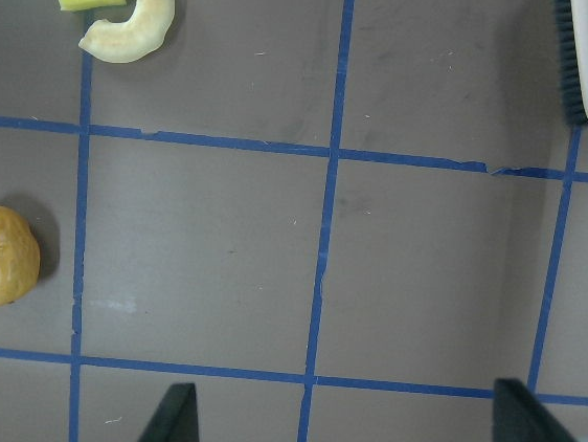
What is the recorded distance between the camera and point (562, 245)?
490mm

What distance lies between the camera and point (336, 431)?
525mm

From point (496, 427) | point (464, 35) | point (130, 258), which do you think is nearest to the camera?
point (496, 427)

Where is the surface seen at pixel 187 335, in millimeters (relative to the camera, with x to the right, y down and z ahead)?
(-110, 119, 509)

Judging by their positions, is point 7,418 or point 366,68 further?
point 7,418

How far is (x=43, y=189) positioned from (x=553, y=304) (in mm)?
533

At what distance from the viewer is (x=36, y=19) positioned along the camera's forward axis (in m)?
0.46

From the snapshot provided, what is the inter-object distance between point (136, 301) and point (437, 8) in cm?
41.4

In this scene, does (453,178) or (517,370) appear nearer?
(453,178)

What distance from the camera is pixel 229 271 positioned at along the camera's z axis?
1.633 feet

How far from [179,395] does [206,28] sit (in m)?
0.40

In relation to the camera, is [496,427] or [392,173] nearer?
[496,427]

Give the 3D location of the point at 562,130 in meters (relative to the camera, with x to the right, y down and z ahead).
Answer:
(0.265, -0.089, 0.472)

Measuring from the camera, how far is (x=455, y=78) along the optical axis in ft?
1.53

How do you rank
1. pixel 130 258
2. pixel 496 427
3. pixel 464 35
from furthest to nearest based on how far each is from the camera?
pixel 130 258 → pixel 464 35 → pixel 496 427

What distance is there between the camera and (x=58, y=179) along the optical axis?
0.48 meters

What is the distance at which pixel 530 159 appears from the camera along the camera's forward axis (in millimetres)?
477

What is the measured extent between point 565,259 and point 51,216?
52.3cm

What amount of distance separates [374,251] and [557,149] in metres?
0.21

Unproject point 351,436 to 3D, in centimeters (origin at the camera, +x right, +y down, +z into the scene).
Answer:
(6.2, 23.3, 52.6)

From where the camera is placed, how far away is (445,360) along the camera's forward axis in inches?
20.14

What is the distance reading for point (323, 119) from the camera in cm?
47.3

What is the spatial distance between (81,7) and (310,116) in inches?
9.22
